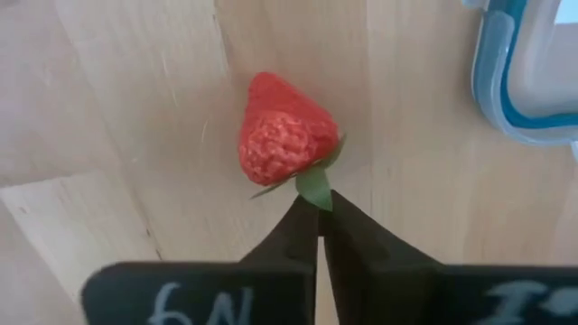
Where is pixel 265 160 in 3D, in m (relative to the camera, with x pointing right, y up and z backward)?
(-0.006, 0.000, -0.077)

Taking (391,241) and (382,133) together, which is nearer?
(391,241)

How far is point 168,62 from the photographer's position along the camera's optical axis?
91 millimetres

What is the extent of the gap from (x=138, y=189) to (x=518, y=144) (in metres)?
0.150

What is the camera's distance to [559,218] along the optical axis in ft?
0.446

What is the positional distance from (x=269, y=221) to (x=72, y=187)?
0.074 meters

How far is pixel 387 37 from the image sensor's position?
0.311ft

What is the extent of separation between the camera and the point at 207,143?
0.104 m

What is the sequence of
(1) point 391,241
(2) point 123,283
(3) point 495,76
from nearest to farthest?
(2) point 123,283 < (1) point 391,241 < (3) point 495,76

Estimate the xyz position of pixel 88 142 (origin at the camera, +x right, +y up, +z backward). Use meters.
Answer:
(-0.069, 0.006, -0.099)

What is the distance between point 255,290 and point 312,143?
0.162ft

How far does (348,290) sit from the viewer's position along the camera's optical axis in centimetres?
7.2

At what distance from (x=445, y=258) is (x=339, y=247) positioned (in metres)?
0.092

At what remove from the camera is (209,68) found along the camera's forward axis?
9.3 centimetres

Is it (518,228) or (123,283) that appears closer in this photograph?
(123,283)

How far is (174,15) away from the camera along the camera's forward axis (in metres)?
0.086

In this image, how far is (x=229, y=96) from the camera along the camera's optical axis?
97mm

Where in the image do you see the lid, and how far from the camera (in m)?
(528,68), 0.096 m
